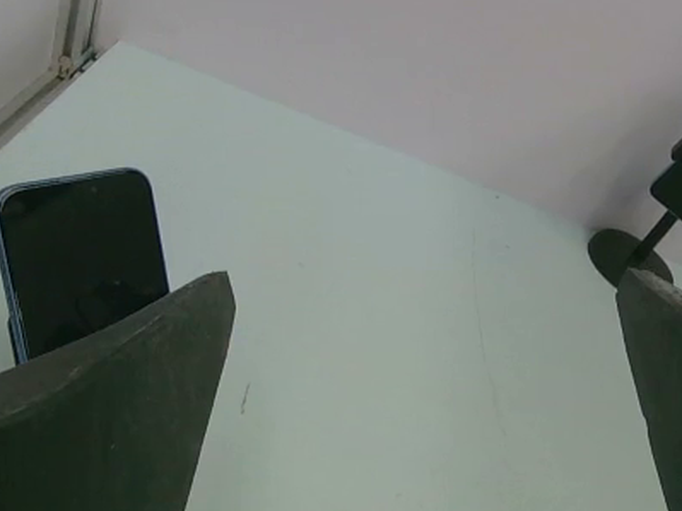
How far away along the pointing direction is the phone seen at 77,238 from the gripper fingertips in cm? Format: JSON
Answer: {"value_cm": 9.8}
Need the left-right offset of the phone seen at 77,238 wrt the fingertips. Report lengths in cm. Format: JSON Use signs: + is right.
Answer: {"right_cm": -16.1}
